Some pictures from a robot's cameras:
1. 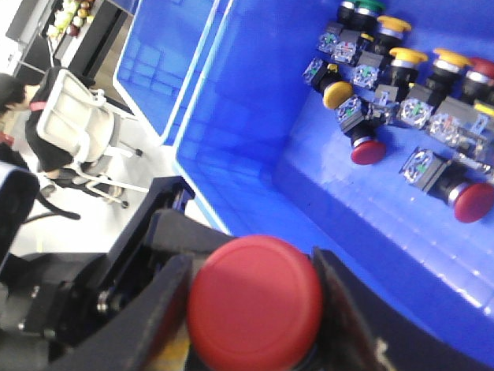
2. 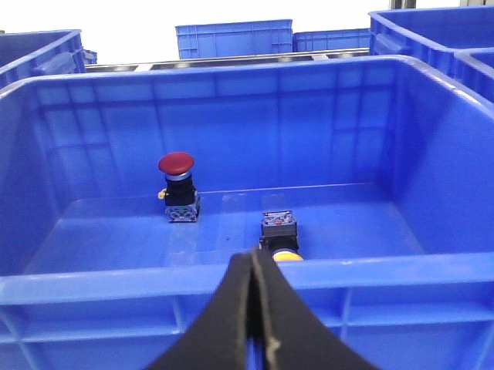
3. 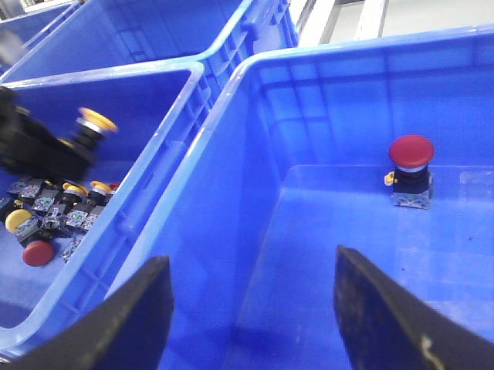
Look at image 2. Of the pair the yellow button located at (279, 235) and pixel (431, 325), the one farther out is the yellow button located at (279, 235).
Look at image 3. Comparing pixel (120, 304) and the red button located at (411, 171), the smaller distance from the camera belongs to pixel (120, 304).
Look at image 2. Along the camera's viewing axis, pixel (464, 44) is 66.5 cm out.
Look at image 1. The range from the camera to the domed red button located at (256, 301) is 9.7 cm.
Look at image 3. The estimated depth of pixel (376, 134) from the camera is 39.5 cm.
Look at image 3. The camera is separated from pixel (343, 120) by 39.4 cm.
